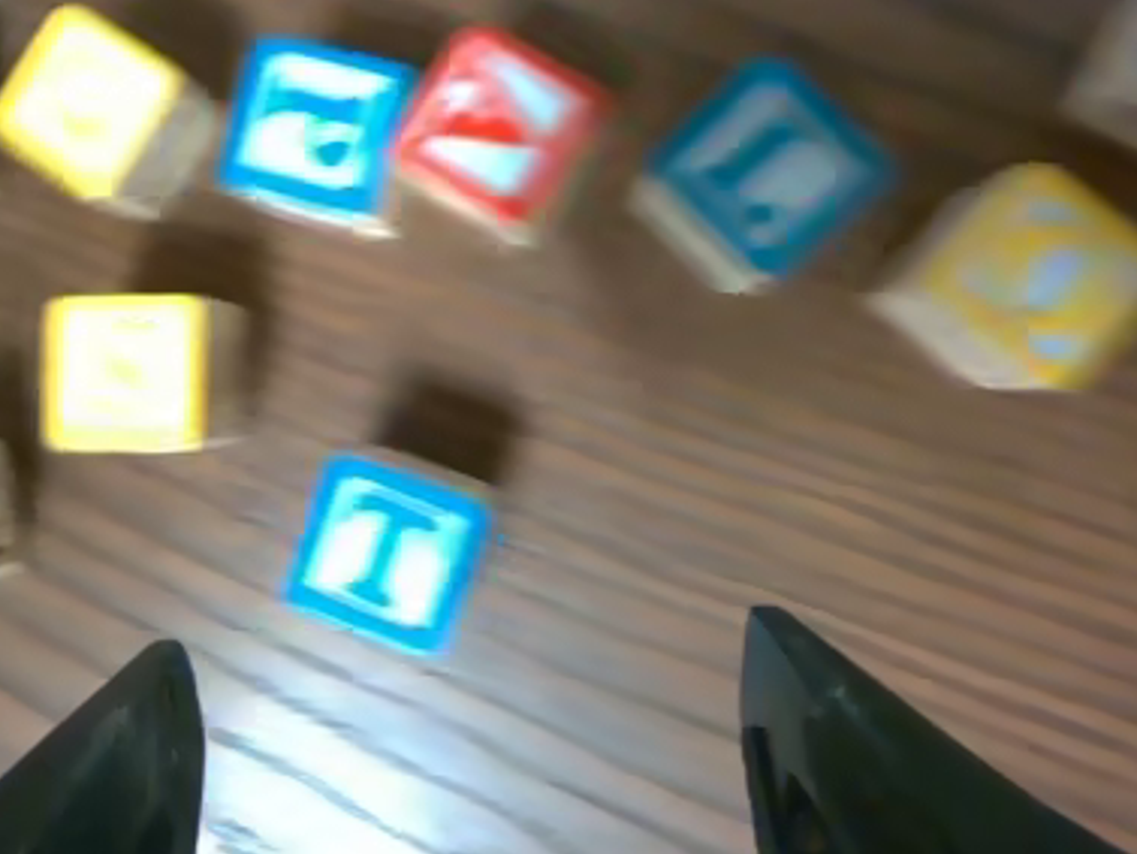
In this photo, which way must the yellow cube near (137, 351) travel vertically to reach the blue cube near (399, 517): up or down?

Down.

Picture-wise, is the yellow cube near (137, 351) up or down from the yellow block near (91, 92)?

Down.

Versus the blue cube near (399, 517), is the yellow block near (91, 92) further right or further left in the image?

Left.

The yellow cube near (137, 351) stays put; if you carried the blue cube near (399, 517) there, would you move it right or left across the image?

Left.

Check this for me: is the blue cube near (399, 517) wider than 2 in? Answer yes or no.

No.

